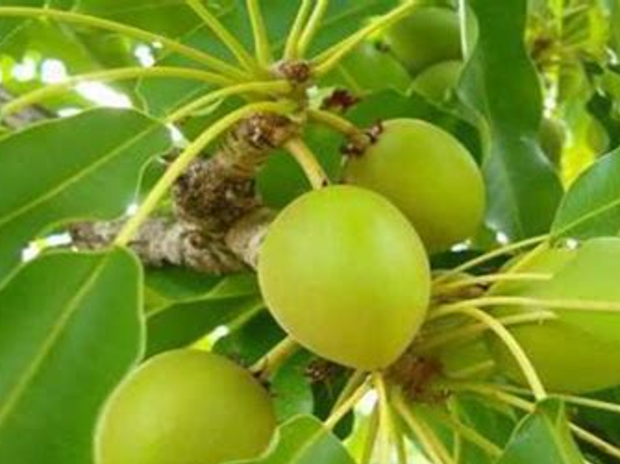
As the crow flies, the leaf petiole located at (111, 78) to the green fruit located at (347, 276) is 8.8 cm.
The scene depth at the leaf petiole located at (111, 78) is 55.6 cm.
Of the two, the spot at pixel (426, 61) and the green fruit located at (347, 276), the farther is the spot at pixel (426, 61).
Measured point to point, the spot at pixel (87, 54) and the spot at pixel (426, 61) are 11.8 cm apart.
Looking through the camera, the spot at pixel (197, 293) is about 64.0 cm away.
Measured point to point, the spot at pixel (137, 139) and the spot at pixel (197, 293) are 8.2 cm apart.
The spot at pixel (87, 54) lies at roughly 76.2 cm from the camera.
